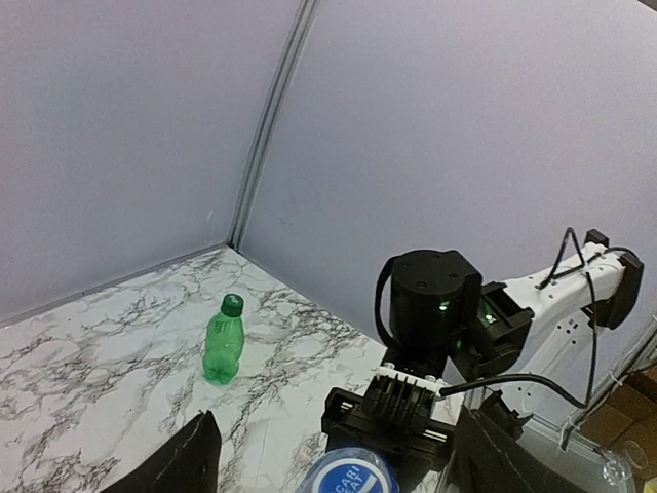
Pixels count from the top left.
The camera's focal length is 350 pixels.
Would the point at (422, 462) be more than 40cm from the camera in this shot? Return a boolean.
false
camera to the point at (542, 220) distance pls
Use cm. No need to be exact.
I'd say 60cm.
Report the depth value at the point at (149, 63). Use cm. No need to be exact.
Its depth is about 48cm.
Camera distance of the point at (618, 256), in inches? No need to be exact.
13in from the camera.
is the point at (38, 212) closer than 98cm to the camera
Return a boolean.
true
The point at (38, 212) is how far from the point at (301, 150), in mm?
Straight line: 594mm.
